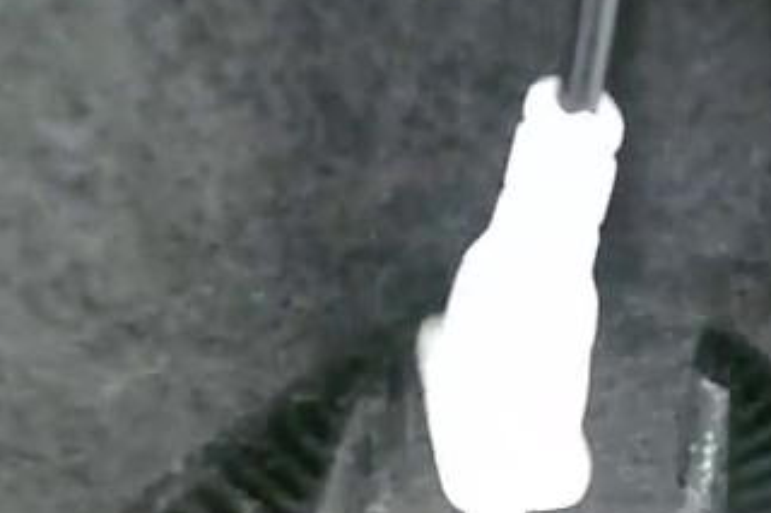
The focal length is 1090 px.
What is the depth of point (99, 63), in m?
0.088
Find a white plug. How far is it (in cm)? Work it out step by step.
Pixel: (507, 352)
Edges: (446, 310), (595, 325)
Apparent size = sqrt((595 - 446)**2 + (325 - 310)**2) = 150 px
Actual size ~ 1.6 cm
Depth = focal length * actual size / apparent size = 1090 * 1.6 / 150 = 11.6 cm
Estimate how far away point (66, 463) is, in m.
0.125
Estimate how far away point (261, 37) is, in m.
0.088
